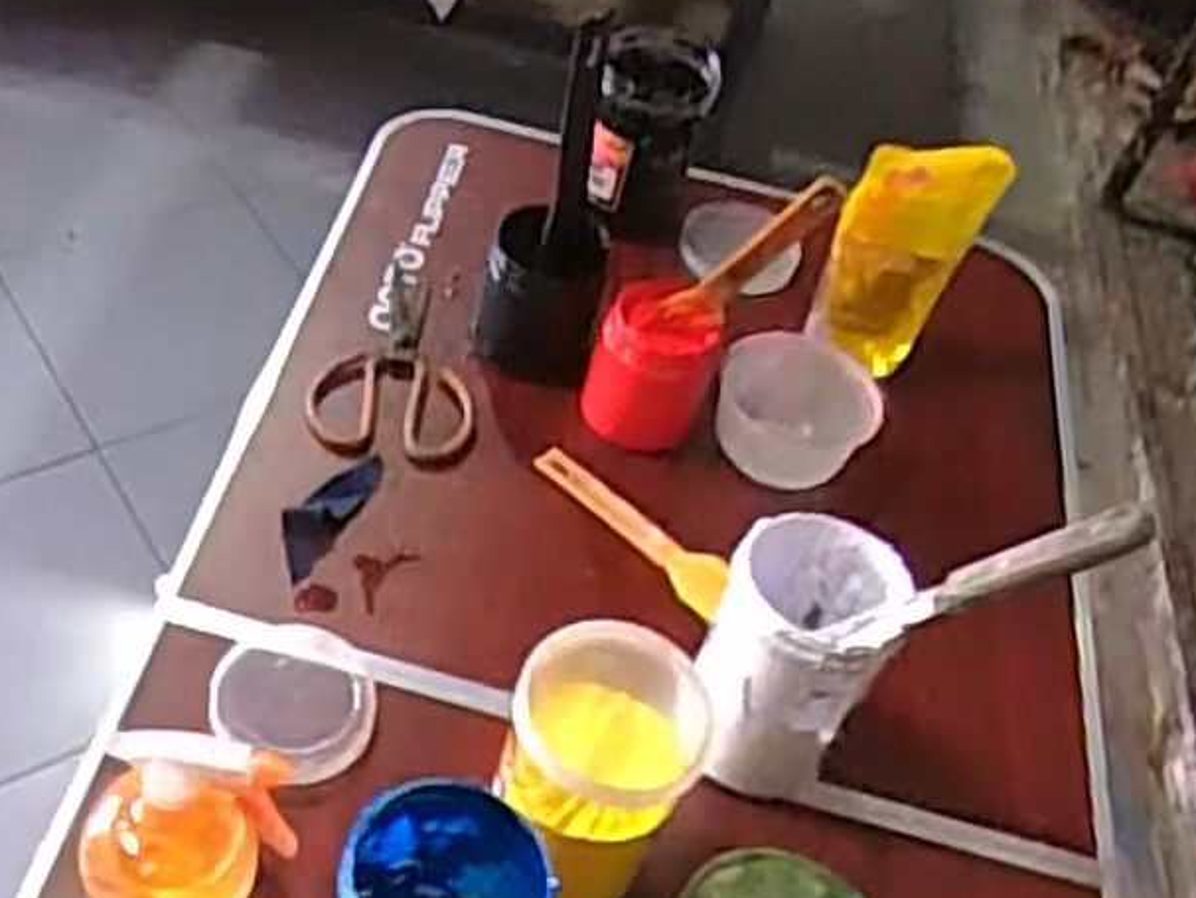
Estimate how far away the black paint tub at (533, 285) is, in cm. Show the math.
Edges: (541, 204), (541, 386)
Actual size parallel to the image plane ≈ 13.6 cm
Size in the image = 386 - 204 = 182 px
Focal length ≈ 1450 px
Distance = focal length * actual size / size in the image = 1450 * 13.6 / 182 = 108.4 cm
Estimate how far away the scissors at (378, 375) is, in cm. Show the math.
Edges: (405, 265), (406, 463)
Actual size parallel to the image plane ≈ 14.7 cm
Size in the image = sqrt((406 - 405)^2 + (463 - 265)^2) = 198 px
Distance = focal length * actual size / size in the image = 1450 * 14.7 / 198 = 107.7 cm
